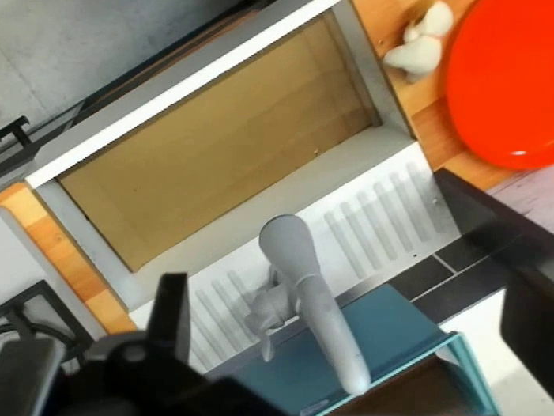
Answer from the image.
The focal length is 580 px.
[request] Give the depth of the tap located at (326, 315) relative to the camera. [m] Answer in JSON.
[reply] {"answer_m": 0.371}
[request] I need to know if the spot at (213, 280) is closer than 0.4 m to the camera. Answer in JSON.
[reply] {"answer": false}
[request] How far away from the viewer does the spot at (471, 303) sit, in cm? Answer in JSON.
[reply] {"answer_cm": 51.6}
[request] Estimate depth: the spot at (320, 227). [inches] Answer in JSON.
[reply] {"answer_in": 22.5}
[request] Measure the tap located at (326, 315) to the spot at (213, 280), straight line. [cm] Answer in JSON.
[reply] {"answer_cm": 22.1}
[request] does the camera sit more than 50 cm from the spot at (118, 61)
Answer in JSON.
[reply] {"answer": true}
